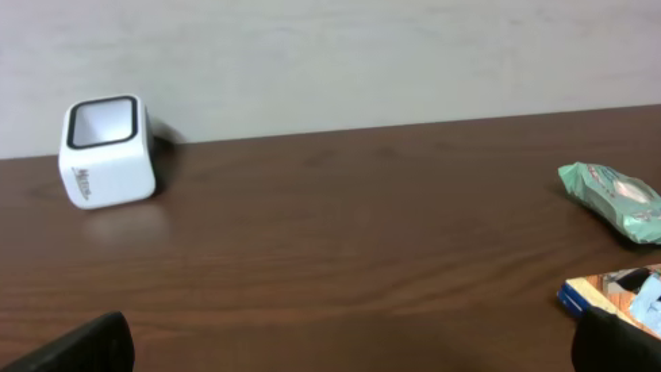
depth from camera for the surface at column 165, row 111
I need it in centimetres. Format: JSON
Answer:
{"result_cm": 59.2}
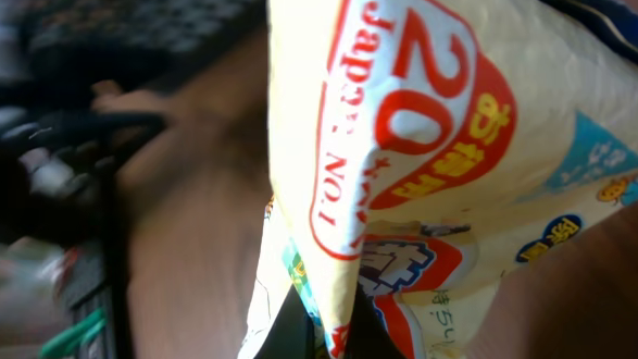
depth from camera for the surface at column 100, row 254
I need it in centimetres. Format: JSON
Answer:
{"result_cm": 41.5}
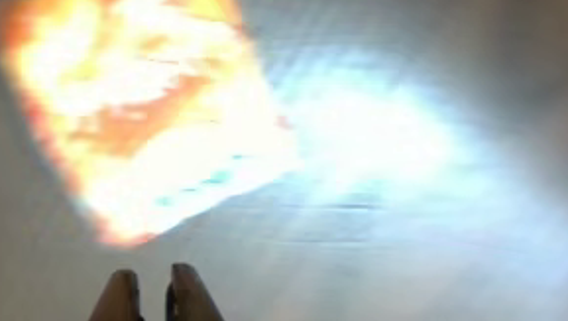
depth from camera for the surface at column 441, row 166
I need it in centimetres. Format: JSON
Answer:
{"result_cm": 22.1}
